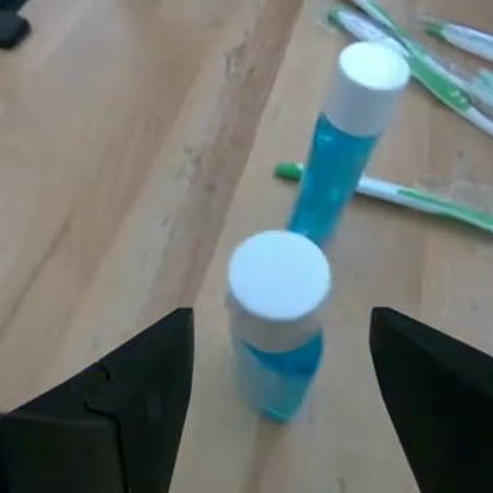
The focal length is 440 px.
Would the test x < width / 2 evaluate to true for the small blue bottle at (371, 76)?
no
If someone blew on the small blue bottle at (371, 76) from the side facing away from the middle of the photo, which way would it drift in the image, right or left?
left
